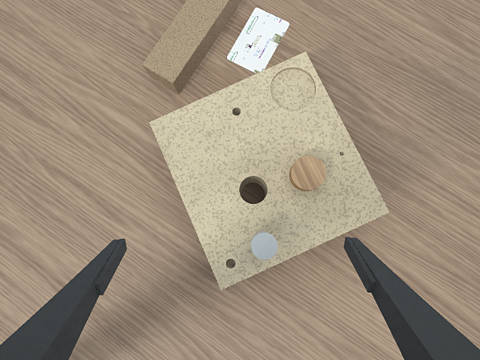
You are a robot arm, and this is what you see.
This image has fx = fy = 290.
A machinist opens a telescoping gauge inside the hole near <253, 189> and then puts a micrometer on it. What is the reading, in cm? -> 3.1
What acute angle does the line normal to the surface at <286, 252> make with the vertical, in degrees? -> 0
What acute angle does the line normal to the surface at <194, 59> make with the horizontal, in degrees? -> 1
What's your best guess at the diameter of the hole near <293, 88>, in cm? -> 5.1
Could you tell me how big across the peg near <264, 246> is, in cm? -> 2.6
